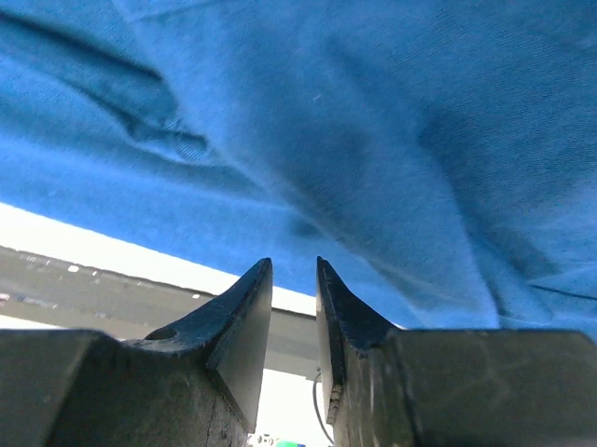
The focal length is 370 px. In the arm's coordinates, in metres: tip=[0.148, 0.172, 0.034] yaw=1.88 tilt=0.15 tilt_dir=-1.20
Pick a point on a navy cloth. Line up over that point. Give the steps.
Navy cloth: pixel (407, 142)
Where the gripper would land: (299, 235)
Offset right in the image ~ 0.034 m
Offset up in the image ~ 0.061 m
Image right, in the arm's axes = (cos(yaw), sin(yaw)) = (cos(1.88), sin(1.88)) = (-0.304, 0.953)
Image up, in the arm's axes = (-sin(yaw), cos(yaw)) = (-0.953, -0.304)
Move = offset right * image right + offset up * image up = 0.034 * (-0.304, 0.953) + 0.061 * (-0.953, -0.304) = (-0.068, 0.014) m
Target = tip + move = (0.148, 0.172) + (-0.068, 0.014) = (0.080, 0.186) m
Distance to move = sqrt((-0.068)**2 + 0.014**2) = 0.069 m
Lined up already (within 0.02 m)? 0.069 >= 0.02, so no
